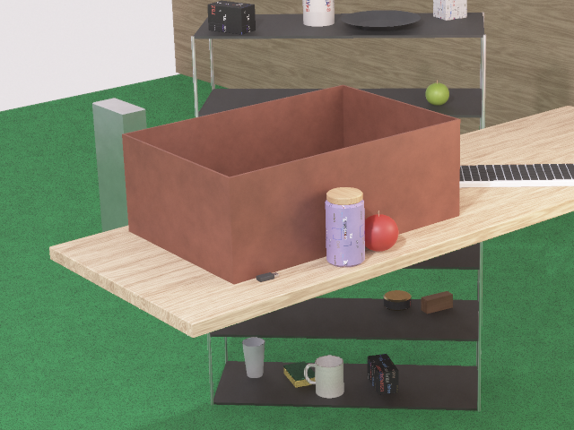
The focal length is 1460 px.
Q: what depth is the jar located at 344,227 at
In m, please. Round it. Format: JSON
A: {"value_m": 2.9}
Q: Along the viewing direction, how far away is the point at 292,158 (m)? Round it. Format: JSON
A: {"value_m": 3.4}
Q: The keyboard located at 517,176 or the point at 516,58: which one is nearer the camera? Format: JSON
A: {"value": "keyboard located at 517,176"}
